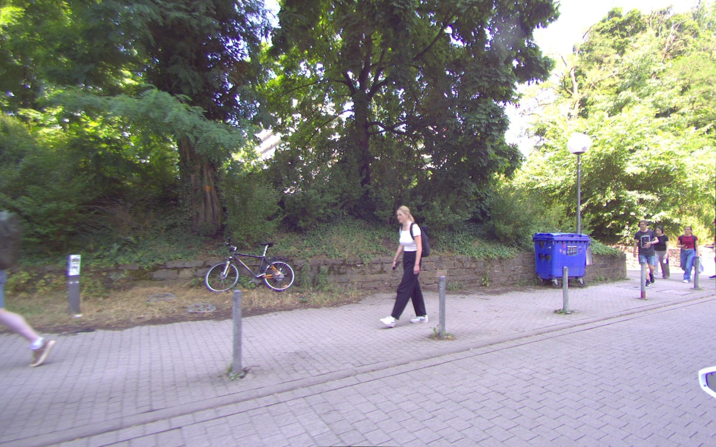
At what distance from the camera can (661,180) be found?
54.1 feet

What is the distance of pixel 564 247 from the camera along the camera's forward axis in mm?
9351

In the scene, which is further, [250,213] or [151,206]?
[151,206]

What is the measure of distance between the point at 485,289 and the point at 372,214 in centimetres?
348

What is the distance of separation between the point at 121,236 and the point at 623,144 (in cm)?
1846

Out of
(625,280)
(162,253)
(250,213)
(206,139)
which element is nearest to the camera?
(206,139)

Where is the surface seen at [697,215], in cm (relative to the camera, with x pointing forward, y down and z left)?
(1574, -46, -1443)

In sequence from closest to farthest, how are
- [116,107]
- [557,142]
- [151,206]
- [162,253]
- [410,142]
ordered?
[116,107] < [162,253] < [151,206] < [410,142] < [557,142]

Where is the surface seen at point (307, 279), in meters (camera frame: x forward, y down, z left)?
(7.56, 1.06, 1.11)

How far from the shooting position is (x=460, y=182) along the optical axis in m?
8.99

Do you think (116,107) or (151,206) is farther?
(151,206)

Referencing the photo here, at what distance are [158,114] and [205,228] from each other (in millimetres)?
3533

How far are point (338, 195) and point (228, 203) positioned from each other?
316 centimetres

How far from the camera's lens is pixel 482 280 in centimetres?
925

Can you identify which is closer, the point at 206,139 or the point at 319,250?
the point at 206,139

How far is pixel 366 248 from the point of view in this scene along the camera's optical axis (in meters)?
8.24

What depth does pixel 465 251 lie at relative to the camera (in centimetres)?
911

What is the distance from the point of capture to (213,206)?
27.2ft

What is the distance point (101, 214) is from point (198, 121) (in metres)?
3.52

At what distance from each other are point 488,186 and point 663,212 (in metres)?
8.73

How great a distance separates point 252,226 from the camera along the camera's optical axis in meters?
8.18

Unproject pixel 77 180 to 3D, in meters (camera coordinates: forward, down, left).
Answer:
(7.32, -0.88, 5.65)

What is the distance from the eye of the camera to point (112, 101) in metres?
4.63
